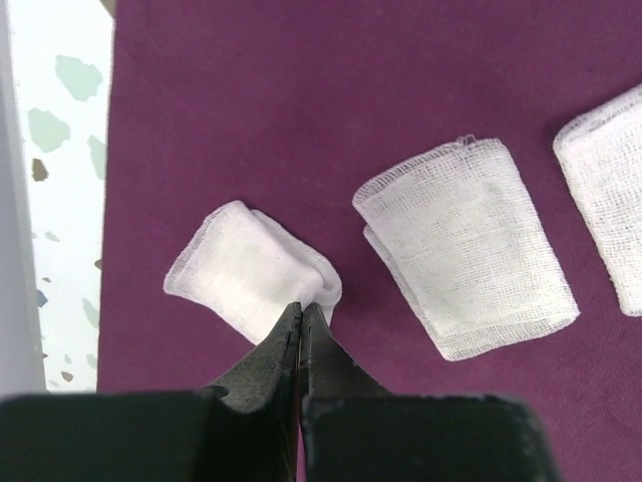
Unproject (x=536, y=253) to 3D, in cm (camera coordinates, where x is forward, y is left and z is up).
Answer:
(11.9, -6.4, -0.3)

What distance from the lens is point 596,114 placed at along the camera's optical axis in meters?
0.10

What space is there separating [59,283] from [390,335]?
0.591ft

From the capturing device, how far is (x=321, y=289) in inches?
5.81

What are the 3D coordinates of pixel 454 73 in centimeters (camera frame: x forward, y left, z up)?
(10.5, -3.5, 4.6)

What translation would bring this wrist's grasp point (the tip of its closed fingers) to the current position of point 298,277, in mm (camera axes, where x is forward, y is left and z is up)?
(-1, 3, 12)

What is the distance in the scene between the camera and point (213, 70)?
12.7 cm

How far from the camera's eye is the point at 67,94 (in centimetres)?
15.2

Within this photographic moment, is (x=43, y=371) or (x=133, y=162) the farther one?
(x=43, y=371)

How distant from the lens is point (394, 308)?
5.78 inches

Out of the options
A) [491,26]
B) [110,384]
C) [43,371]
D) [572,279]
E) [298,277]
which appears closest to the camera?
[491,26]

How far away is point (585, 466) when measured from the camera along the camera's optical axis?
152 mm

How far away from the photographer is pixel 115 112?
0.15 meters

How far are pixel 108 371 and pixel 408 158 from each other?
216 mm

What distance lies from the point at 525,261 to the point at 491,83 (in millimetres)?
54

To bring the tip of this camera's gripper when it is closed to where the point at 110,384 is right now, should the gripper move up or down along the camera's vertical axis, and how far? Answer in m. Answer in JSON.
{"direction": "down", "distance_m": 0.061}

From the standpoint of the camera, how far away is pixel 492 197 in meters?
0.12

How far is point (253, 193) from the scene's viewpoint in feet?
0.47

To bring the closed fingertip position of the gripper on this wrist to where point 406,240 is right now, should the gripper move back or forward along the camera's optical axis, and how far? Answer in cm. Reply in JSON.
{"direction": "back", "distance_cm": 1.8}

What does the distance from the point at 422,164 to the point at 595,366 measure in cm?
9.3

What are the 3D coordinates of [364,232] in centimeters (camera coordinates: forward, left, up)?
(13.0, -1.2, 0.4)

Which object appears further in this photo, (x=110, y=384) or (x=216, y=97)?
(x=110, y=384)

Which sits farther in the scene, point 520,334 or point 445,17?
point 520,334

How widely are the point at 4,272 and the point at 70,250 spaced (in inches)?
2.75

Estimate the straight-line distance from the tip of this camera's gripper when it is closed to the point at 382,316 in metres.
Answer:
0.03

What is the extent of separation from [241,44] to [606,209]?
0.12 m

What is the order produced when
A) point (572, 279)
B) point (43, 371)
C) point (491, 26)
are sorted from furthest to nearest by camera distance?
point (43, 371) → point (572, 279) → point (491, 26)
